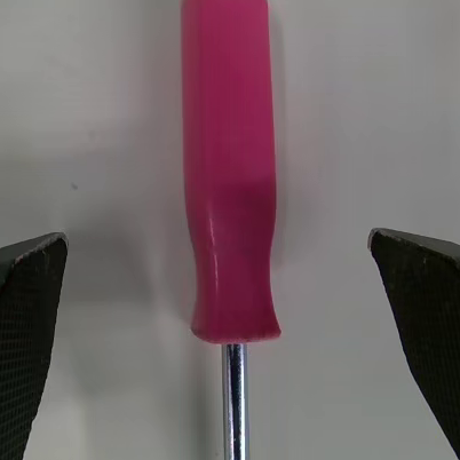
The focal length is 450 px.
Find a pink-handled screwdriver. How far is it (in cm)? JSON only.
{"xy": [225, 29], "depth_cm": 10.4}
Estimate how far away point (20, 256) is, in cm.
7.5
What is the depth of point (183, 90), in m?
0.11
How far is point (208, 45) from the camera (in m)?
0.10
